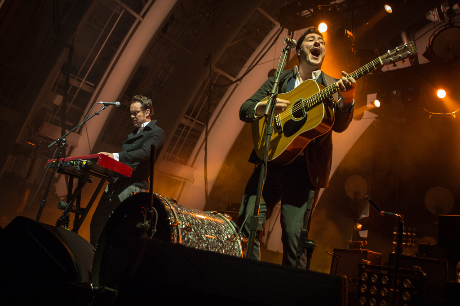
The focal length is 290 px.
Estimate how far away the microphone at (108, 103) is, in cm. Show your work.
Opposite edges: (97, 103), (120, 103)
Real size parallel to the image plane ≈ 27.6 cm
Size in the image = 120 - 97 = 23 px
Depth = focal length * real size / size in the image = 290 * 27.6 / 23 = 348.0 cm
